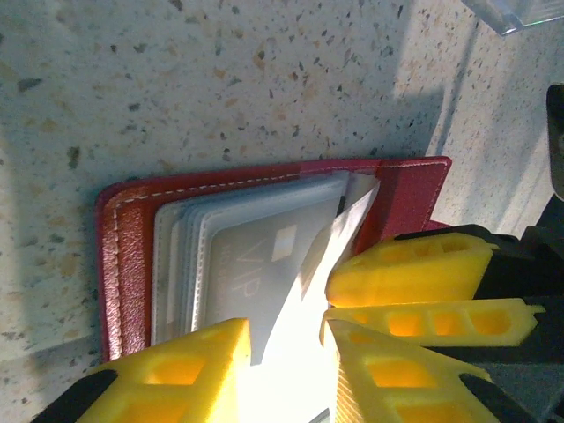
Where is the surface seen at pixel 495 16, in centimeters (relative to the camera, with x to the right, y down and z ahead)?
(9.3, -8.5, 14.7)

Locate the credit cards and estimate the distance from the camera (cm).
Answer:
[252,264], 9.6 cm

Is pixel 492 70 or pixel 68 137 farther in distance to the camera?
pixel 492 70

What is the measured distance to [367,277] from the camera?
137 mm

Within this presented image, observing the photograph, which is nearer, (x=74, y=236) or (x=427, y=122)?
(x=74, y=236)

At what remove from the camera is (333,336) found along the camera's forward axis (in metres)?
0.079

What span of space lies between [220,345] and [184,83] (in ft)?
0.187

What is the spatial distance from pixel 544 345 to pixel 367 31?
0.099m

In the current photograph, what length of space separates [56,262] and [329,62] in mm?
86

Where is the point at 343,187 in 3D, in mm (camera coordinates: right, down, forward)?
(20, -8, 114)

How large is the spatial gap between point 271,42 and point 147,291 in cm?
6.8

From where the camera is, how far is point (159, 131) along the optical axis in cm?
7.5

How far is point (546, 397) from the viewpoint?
86mm

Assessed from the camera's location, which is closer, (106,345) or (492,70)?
(106,345)

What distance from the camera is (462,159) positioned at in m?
0.203

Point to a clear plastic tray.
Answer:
(518, 12)

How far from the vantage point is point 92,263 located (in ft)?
0.256

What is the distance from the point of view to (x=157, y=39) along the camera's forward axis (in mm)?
66

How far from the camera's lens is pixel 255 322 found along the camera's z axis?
0.112 metres
